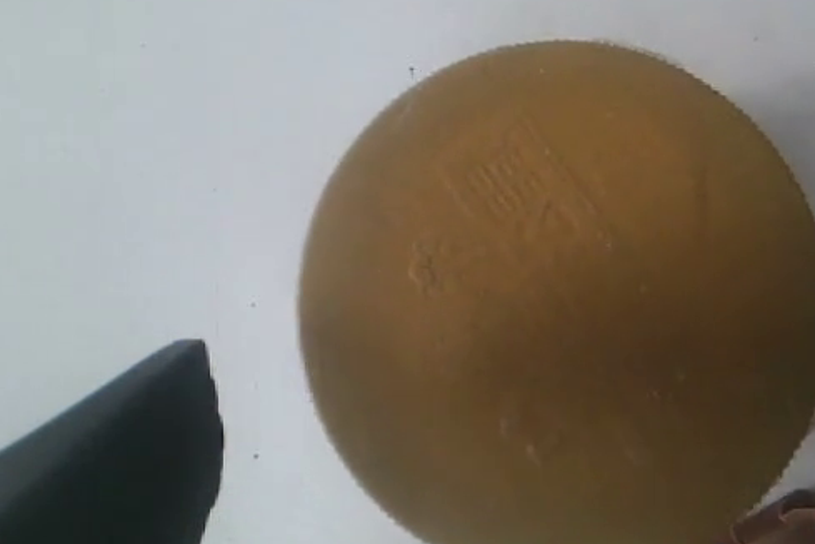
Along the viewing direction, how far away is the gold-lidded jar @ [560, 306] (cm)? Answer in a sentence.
The gold-lidded jar @ [560, 306] lies at roughly 14.0 centimeters from the camera.

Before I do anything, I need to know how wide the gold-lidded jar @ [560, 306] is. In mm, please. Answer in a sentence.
The physical width of the gold-lidded jar @ [560, 306] comes out to 91 millimeters.

